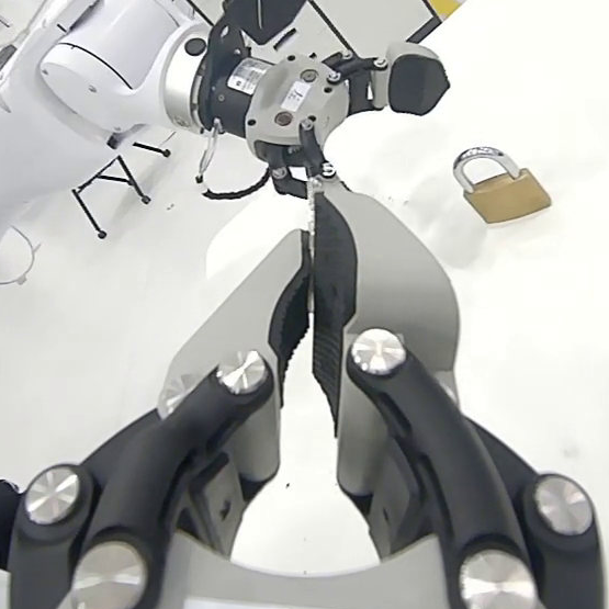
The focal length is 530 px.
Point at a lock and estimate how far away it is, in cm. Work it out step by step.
Pixel: (502, 190)
Edge pixels: (472, 208), (520, 167)
Apparent size = sqrt((520 - 472)**2 + (208 - 167)**2) = 63 px
Physical size ~ 4.1 cm
Distance from the camera = focal length * physical size / apparent size = 530 * 4.1 / 63 = 34.5 cm
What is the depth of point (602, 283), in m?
0.269
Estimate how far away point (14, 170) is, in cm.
42.6
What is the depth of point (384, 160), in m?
0.500
